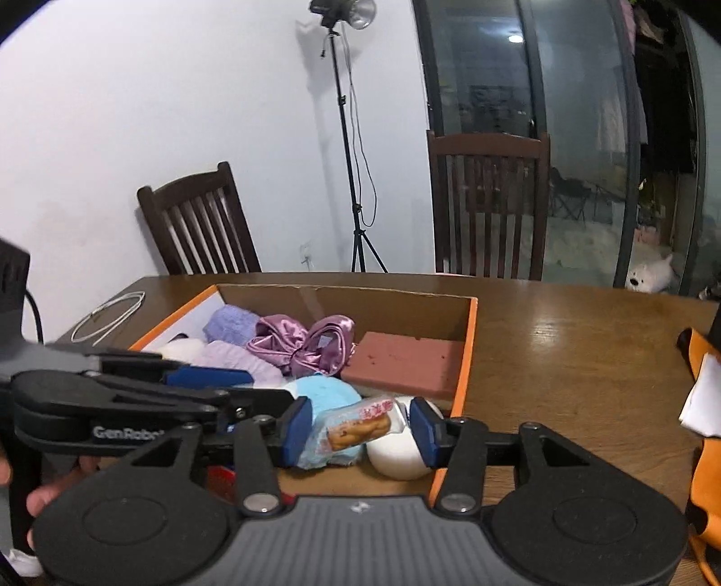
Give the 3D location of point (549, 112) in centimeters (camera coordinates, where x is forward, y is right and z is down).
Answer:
(128.5, 97.8, -111.7)

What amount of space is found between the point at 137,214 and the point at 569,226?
204.5 cm

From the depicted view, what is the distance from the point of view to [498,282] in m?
0.468

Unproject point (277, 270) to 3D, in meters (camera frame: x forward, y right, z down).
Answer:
(1.436, -0.372, -0.242)

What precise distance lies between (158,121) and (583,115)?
190.7cm

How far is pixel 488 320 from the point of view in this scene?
0.386 metres

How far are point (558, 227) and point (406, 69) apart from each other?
47.86 inches

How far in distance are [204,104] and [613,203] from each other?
6.692 ft

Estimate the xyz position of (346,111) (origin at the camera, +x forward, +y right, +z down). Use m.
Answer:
(1.419, -0.078, -1.061)

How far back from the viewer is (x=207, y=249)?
3.077 feet

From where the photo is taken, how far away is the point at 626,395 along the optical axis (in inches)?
9.59

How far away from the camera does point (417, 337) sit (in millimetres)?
337

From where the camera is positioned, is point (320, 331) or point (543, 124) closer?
point (320, 331)

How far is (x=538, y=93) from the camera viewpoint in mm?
1202

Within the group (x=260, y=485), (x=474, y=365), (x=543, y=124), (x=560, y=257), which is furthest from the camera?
(x=560, y=257)

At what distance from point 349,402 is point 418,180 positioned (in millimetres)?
1615

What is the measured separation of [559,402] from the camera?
0.260 metres

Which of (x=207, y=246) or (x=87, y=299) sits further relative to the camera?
(x=207, y=246)

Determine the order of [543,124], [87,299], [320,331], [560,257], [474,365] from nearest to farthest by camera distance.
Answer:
[320,331] < [474,365] < [87,299] < [543,124] < [560,257]

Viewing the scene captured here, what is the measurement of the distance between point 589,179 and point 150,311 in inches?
79.82

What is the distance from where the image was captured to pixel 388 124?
1481mm

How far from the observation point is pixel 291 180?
1.447m

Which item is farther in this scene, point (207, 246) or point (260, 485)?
point (207, 246)
